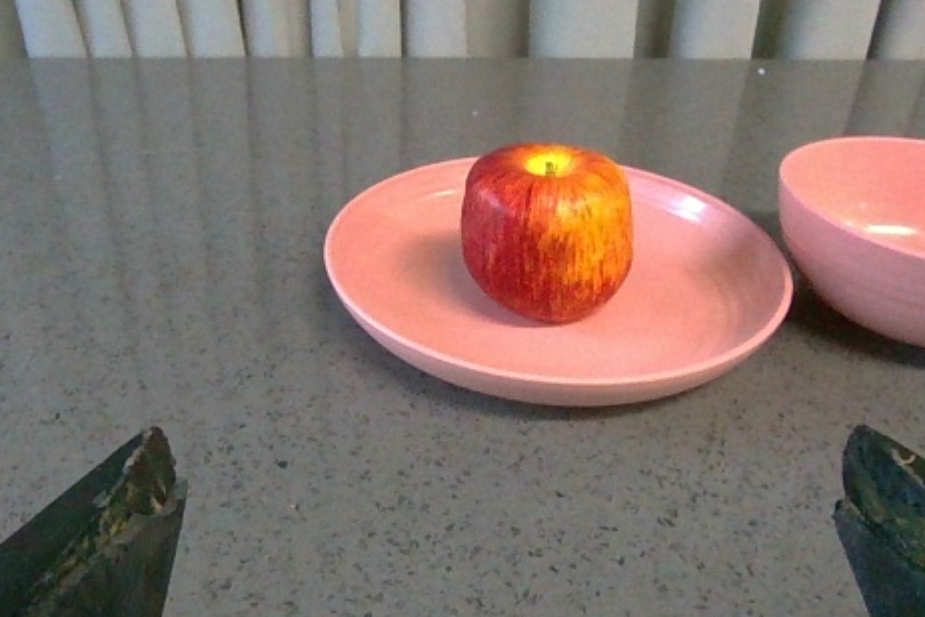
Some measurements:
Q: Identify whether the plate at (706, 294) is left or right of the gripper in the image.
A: right
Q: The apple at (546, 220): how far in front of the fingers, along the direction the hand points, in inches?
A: 7.5 inches
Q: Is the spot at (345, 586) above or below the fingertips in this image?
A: below
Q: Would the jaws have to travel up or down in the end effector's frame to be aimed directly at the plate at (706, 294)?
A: down
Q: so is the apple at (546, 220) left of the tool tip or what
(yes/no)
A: no
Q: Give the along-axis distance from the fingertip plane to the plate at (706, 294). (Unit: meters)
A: 0.222 meters
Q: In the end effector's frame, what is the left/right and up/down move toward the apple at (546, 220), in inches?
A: right 1.5 inches, down 2.5 inches
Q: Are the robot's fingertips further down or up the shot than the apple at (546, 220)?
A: down
